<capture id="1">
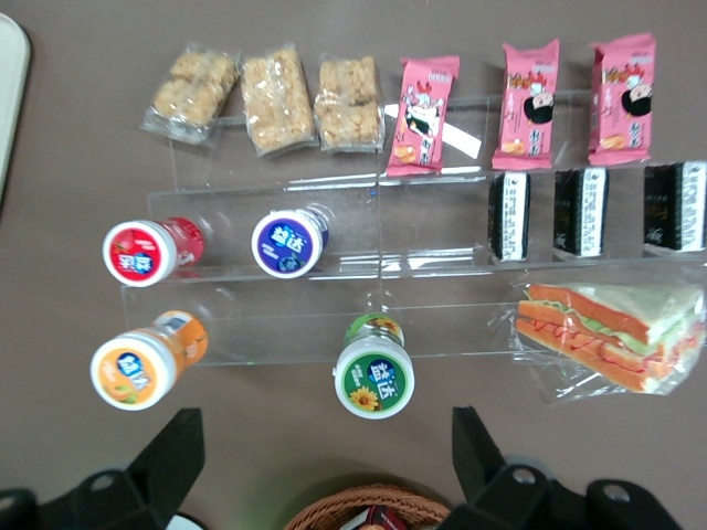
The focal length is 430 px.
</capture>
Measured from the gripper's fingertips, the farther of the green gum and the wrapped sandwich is the wrapped sandwich.
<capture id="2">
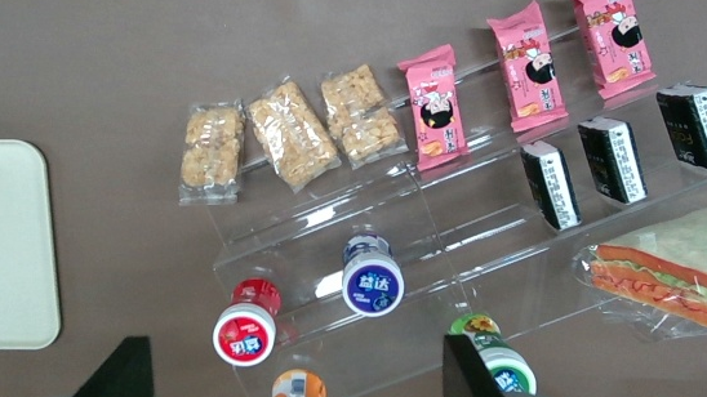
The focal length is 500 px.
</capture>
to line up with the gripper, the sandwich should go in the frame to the left.
